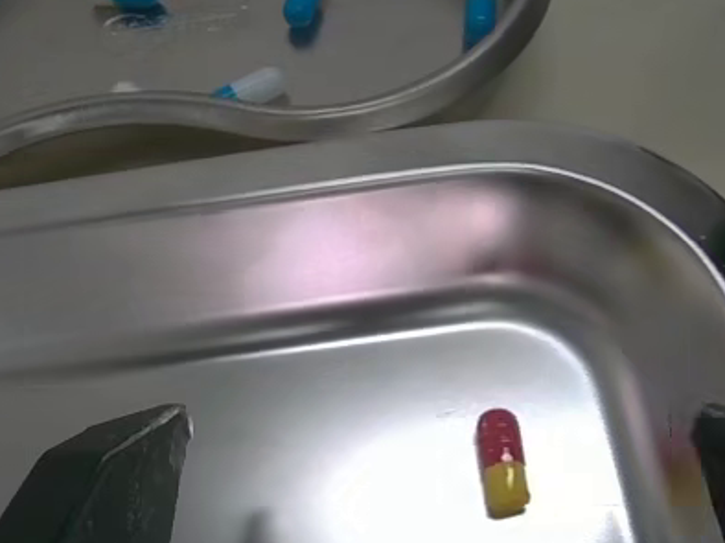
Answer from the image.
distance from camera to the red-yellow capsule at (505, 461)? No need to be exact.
About 13 cm.

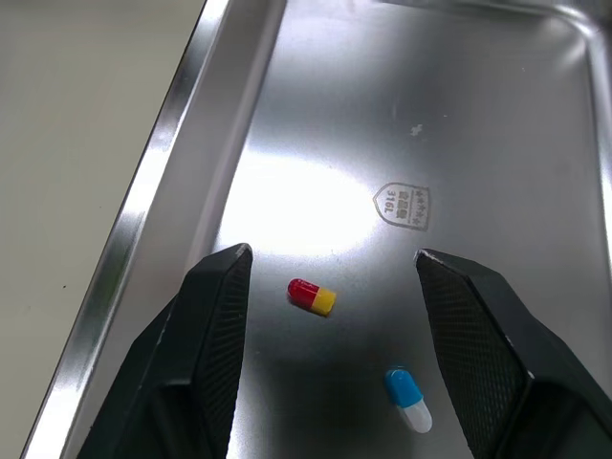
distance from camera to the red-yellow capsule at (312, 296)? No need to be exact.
About 14 cm.

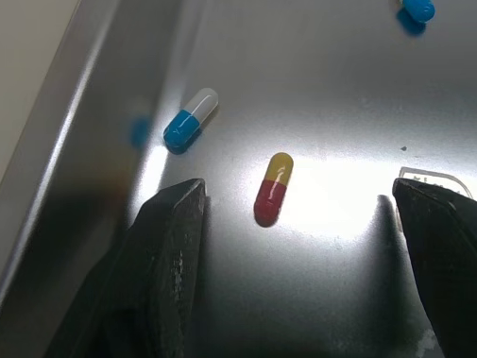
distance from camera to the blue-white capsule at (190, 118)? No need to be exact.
About 12 cm.

